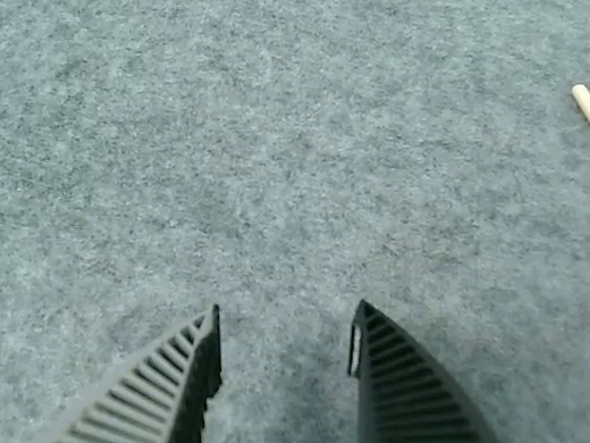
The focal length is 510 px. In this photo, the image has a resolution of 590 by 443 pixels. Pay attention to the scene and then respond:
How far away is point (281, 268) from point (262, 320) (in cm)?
2.1

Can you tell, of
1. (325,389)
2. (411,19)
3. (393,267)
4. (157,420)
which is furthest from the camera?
(411,19)

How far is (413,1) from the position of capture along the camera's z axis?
26.9 centimetres

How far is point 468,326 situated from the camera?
0.597 ft

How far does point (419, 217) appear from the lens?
8.00 inches

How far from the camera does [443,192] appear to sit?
0.21 meters

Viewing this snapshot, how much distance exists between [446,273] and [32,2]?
24.2cm

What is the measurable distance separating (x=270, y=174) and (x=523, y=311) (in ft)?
0.35

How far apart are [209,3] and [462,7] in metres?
0.13

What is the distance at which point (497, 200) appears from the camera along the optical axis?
0.682 feet

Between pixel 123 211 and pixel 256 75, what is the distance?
91mm

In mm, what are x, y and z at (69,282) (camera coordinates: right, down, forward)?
(-83, 22, 186)

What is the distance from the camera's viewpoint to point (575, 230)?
0.20m

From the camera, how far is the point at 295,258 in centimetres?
19.4

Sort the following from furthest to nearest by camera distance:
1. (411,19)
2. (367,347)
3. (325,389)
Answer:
(411,19)
(325,389)
(367,347)

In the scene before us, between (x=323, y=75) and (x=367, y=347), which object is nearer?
(x=367, y=347)

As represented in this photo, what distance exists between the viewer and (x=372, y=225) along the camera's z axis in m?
0.20

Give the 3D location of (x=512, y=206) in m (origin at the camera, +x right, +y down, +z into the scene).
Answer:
(0.085, -0.006, 0.207)

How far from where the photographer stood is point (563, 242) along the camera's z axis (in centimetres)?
20.0

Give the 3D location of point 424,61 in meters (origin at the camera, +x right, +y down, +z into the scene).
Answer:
(0.061, -0.075, 0.247)

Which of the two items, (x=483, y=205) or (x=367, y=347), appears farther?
(x=483, y=205)

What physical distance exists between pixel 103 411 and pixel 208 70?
0.604 ft

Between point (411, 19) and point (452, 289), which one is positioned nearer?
point (452, 289)
